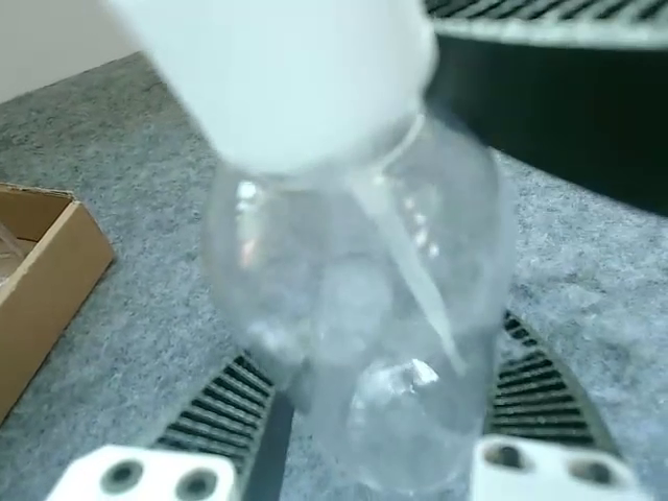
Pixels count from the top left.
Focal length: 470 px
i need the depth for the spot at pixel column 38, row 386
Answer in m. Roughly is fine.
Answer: 0.21 m
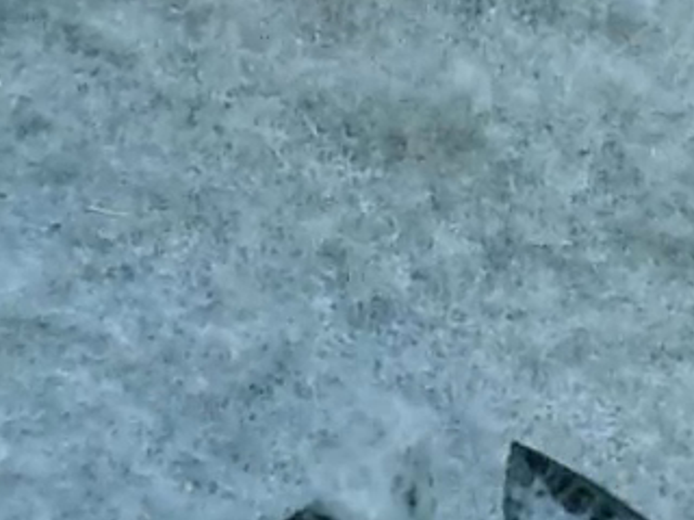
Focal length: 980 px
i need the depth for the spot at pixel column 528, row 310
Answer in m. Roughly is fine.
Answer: 0.13 m
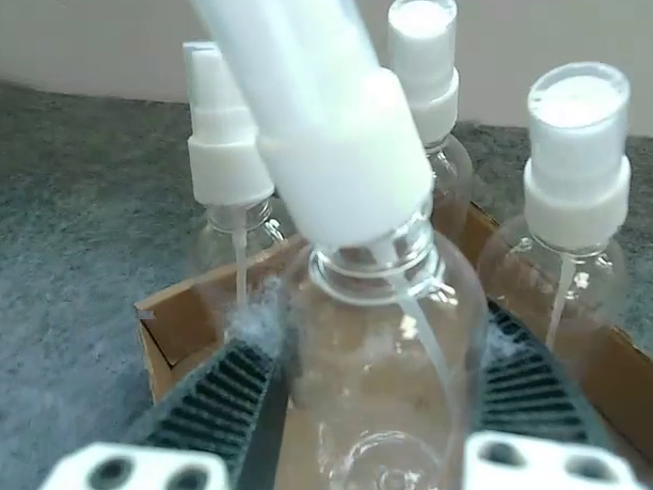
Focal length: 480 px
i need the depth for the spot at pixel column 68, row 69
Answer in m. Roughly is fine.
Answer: 0.40 m
